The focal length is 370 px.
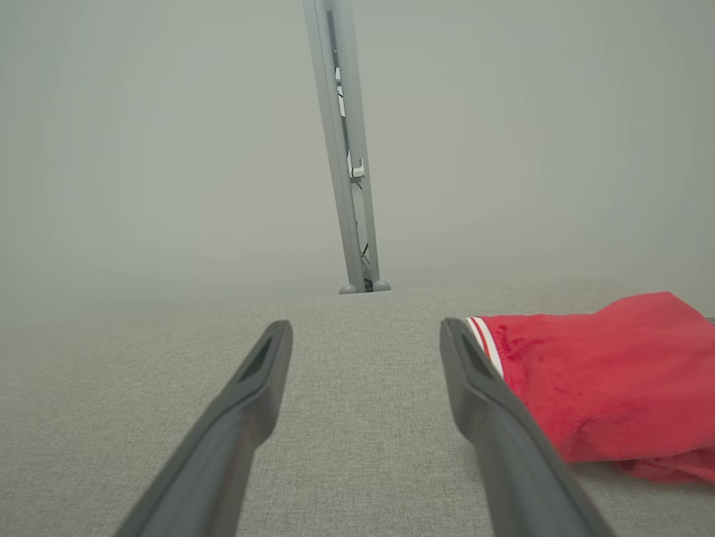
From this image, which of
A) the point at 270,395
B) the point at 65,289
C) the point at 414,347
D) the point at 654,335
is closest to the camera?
the point at 270,395

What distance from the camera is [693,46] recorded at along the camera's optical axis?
618mm

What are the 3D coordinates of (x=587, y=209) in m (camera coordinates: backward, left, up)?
(-0.733, -0.458, 0.117)

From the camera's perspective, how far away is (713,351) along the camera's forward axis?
0.841 ft

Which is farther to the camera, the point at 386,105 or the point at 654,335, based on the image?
the point at 386,105

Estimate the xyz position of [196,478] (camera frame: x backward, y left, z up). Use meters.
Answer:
(-0.062, 0.029, -0.037)

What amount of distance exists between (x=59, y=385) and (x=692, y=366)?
0.603 meters

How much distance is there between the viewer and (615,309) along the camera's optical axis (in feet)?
0.994

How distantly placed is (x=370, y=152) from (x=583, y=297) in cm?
46.1

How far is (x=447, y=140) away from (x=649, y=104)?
35.9cm

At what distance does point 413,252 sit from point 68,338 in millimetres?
619

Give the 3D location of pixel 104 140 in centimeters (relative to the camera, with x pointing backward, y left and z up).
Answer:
(-73.0, 49.1, 24.7)

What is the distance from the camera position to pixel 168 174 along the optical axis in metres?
0.752

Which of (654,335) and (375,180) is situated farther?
(375,180)

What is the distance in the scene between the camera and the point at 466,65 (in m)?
0.662

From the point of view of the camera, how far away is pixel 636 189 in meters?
0.712

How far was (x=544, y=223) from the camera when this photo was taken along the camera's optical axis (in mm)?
750

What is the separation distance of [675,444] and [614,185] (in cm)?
64.9

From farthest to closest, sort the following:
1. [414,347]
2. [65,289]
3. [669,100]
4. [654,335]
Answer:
[65,289]
[669,100]
[414,347]
[654,335]

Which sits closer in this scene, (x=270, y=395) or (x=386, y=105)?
(x=270, y=395)

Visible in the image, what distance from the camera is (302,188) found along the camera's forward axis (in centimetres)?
75.5

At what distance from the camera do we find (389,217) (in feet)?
2.536

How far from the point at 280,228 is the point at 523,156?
500 millimetres
